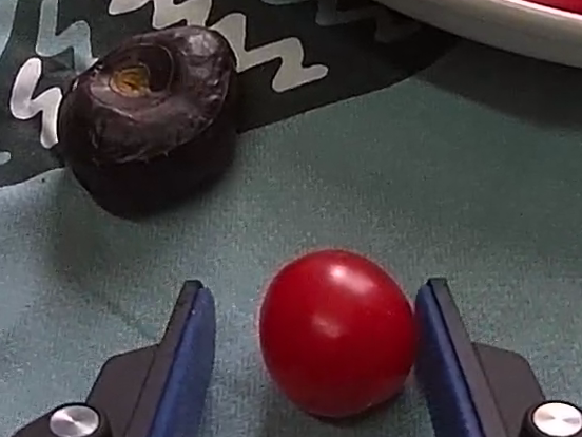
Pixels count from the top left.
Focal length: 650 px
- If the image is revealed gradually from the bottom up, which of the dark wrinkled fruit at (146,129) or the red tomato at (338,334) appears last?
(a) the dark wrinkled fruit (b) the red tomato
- a
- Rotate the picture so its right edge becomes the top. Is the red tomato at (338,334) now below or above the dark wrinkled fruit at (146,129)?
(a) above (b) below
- a
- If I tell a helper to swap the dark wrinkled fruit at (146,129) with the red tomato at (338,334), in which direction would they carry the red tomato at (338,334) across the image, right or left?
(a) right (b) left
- b
